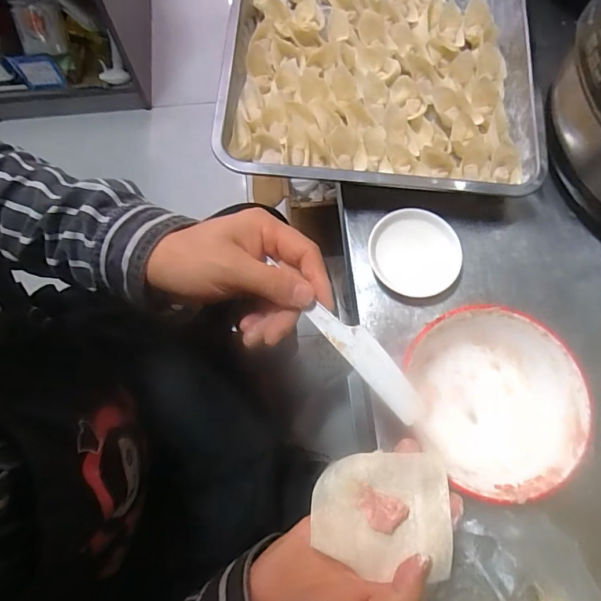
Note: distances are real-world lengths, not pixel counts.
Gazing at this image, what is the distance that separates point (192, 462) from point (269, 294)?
0.875 feet

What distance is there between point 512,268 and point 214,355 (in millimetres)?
352

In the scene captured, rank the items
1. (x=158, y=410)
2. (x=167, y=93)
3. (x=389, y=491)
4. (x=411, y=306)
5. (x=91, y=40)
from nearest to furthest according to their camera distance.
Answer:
(x=389, y=491), (x=411, y=306), (x=158, y=410), (x=91, y=40), (x=167, y=93)

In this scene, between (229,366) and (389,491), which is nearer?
(389,491)

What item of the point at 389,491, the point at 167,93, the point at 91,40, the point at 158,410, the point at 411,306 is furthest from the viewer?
the point at 167,93

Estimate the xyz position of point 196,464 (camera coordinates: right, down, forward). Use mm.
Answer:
(-111, 176, 476)

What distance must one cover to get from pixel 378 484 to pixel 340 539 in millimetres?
45

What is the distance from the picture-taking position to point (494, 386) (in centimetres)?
42.3

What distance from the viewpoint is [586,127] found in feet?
1.478

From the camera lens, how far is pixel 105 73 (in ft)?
3.873

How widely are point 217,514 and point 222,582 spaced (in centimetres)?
17.6

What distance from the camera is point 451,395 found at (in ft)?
1.388

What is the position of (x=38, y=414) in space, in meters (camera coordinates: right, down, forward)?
(-0.179, 0.078, 0.304)

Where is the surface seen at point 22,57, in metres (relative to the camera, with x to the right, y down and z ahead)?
(-0.681, -0.597, 1.090)

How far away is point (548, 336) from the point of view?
377 millimetres

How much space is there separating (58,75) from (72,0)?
0.603 feet

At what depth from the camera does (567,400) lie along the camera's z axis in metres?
0.374

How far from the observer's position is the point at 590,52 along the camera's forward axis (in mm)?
374

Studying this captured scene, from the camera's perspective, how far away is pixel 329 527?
1.003 feet

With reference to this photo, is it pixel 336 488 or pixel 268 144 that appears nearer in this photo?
pixel 336 488

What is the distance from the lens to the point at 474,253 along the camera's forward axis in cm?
46.4

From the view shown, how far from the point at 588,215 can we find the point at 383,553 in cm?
39.7

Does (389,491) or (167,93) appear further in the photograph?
(167,93)
